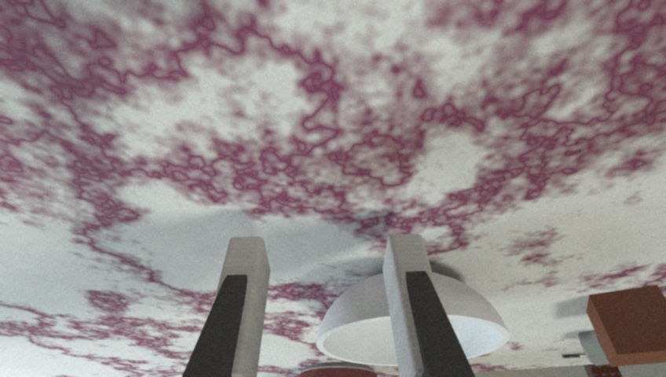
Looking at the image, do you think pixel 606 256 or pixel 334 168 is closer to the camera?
pixel 334 168

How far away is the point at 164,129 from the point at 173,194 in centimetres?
3.0

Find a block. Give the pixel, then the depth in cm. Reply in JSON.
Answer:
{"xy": [630, 324], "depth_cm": 16.6}

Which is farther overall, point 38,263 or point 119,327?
point 119,327

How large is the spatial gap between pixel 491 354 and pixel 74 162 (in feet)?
1.008

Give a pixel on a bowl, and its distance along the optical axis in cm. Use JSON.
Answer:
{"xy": [378, 334], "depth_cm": 19.0}

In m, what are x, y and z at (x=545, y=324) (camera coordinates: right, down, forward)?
(0.135, 0.087, 0.219)

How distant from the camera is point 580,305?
0.633 feet

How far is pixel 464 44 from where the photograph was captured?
0.239 feet

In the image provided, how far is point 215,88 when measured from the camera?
0.082 m

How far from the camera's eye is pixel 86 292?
18.2cm

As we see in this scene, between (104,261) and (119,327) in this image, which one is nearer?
(104,261)

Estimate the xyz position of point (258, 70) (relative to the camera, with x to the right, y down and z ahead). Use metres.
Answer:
(-0.017, -0.027, 0.078)

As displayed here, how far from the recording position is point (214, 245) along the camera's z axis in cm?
14.1

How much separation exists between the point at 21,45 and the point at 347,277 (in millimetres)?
139

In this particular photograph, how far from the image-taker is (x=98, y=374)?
0.353m

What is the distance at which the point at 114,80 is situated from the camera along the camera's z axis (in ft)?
0.264

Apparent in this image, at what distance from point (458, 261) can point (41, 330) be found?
0.275 m

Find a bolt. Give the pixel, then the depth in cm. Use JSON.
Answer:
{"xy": [574, 355], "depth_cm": 27.1}

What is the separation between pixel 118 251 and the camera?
0.479ft
